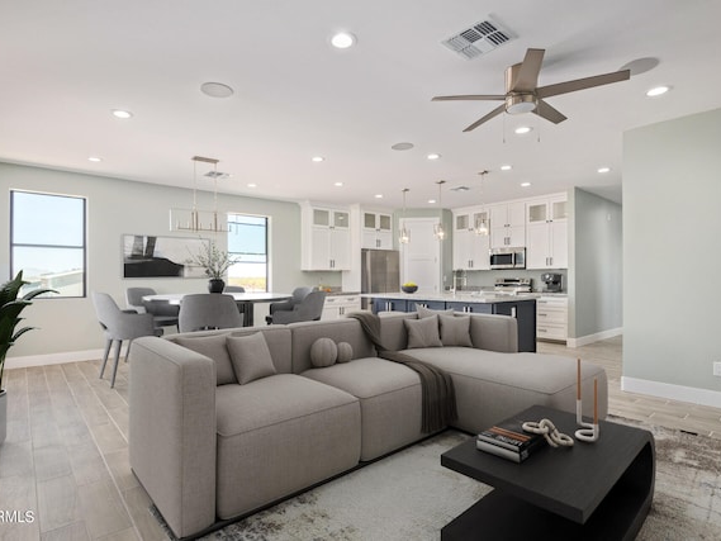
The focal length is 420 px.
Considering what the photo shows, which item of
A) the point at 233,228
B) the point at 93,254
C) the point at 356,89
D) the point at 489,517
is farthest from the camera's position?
the point at 233,228

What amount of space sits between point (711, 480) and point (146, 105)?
4563 millimetres

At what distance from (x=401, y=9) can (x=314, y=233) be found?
5.81 metres

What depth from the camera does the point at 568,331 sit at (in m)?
6.89

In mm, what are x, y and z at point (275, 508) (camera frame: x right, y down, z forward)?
(-414, 1158, 2010)

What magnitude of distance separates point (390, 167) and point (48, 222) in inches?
182

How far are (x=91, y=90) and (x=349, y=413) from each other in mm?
3006

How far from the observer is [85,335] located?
5580 millimetres

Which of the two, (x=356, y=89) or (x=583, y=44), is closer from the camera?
(x=583, y=44)

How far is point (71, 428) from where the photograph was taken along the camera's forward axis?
3.04 meters

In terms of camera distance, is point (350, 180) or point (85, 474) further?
point (350, 180)

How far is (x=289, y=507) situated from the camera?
202cm

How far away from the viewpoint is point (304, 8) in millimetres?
2183

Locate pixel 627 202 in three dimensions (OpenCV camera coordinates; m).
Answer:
(2.68, -0.69, 4.24)

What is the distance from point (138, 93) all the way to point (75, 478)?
105 inches

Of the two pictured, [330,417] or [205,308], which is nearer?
[330,417]

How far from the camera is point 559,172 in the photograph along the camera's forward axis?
5.83m

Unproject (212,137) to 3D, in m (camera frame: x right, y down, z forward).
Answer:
(-1.50, -1.34, 4.16)

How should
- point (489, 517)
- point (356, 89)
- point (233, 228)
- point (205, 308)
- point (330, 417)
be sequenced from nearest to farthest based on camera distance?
point (489, 517)
point (330, 417)
point (356, 89)
point (205, 308)
point (233, 228)

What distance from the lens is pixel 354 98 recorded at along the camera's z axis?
3273 millimetres

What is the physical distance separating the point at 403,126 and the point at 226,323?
2.60 m

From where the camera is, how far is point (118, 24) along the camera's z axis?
89.8 inches

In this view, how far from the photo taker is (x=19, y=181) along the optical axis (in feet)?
16.9
